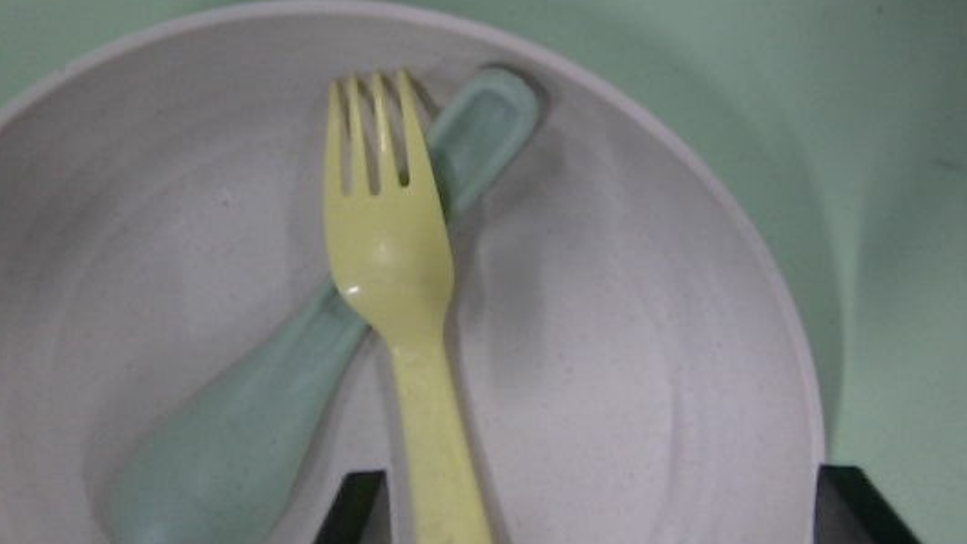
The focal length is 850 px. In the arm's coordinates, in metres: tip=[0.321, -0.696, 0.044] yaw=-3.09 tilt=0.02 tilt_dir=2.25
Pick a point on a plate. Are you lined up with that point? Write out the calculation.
Plate: pixel (643, 378)
Spot straight below the gripper: (587, 428)
Gap right in the picture ≈ 0.013 m
Gap up in the picture ≈ 0.011 m
Picture right, in the arm's axes = (cos(yaw), sin(yaw)) = (cos(-3.09), sin(-3.09)) = (-0.999, -0.052)
Picture up, in the arm's axes = (-sin(yaw), cos(yaw)) = (0.052, -0.999)
Move = gap right * picture right + gap up * picture up = 0.013 * (-0.999, -0.052) + 0.011 * (0.052, -0.999) = (-0.012, -0.012) m
Target = tip + move = (0.321, -0.696) + (-0.012, -0.012) = (0.309, -0.708) m
Distance to move = sqrt((-0.012)^2 + (-0.012)^2) = 0.017 m
Lined up (within 0.02 m)? 0.017 < 0.02, so yes
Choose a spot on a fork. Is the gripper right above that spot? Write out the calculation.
Fork: pixel (393, 280)
Spot straight below the gripper: (587, 428)
Gap right in the picture ≈ -0.041 m
Gap up in the picture ≈ 0.040 m
Picture right, in the arm's axes = (cos(yaw), sin(yaw)) = (cos(-3.09), sin(-3.09)) = (-0.999, -0.052)
Picture up, in the arm's axes = (-sin(yaw), cos(yaw)) = (0.052, -0.999)
Move = gap right * picture right + gap up * picture up = -0.041 * (-0.999, -0.052) + 0.040 * (0.052, -0.999) = (0.043, -0.038) m
Target = tip + move = (0.321, -0.696) + (0.043, -0.038) = (0.364, -0.734) m
Distance to move = sqrt(0.043^2 + (-0.038)^2) = 0.057 m
Lined up (within 0.02 m)? 0.057 >= 0.02, so no
